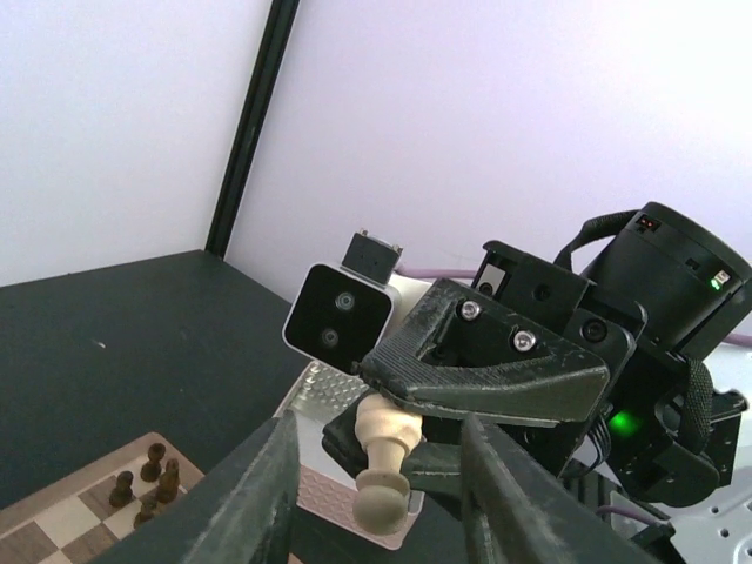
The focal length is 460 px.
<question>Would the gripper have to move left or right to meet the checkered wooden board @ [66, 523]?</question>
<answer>left</answer>
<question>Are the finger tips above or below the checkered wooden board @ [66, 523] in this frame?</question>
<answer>above</answer>
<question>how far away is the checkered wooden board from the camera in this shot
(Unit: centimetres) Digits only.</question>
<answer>32.9</answer>
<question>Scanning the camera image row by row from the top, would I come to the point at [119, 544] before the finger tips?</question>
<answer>no</answer>
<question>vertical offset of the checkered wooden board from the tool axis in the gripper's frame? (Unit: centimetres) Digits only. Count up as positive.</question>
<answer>-22.6</answer>
